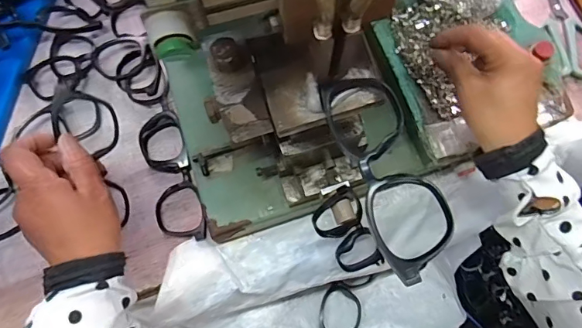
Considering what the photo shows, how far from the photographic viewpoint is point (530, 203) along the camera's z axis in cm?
34.5

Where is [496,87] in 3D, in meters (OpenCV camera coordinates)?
(0.156, -0.058, 0.341)

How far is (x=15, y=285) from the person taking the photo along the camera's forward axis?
453 mm

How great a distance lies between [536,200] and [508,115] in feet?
0.23

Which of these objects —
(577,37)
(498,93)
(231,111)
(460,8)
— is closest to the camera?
(231,111)

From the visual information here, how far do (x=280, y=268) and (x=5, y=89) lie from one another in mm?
345

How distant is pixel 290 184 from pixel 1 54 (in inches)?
13.37

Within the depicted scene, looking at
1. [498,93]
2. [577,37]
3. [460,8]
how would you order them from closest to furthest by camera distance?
[498,93], [460,8], [577,37]

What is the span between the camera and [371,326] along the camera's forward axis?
535 mm

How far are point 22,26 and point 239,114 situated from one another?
0.34 metres

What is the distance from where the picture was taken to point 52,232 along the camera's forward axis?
34.0 centimetres

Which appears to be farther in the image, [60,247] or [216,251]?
[216,251]

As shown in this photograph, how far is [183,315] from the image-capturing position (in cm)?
43.5

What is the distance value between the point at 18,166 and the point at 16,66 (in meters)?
0.22

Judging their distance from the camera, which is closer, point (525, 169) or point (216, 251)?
point (525, 169)

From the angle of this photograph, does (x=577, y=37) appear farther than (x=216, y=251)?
Yes

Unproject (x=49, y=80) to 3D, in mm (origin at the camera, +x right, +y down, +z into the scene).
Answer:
(-262, -91, 504)

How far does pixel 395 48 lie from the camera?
442 millimetres

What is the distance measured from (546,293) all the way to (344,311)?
23.8 centimetres

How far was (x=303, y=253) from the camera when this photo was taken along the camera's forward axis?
1.498ft

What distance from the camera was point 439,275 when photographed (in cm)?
57.2

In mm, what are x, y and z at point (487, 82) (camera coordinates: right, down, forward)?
(151, -63, 345)

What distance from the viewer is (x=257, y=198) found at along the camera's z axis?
428mm
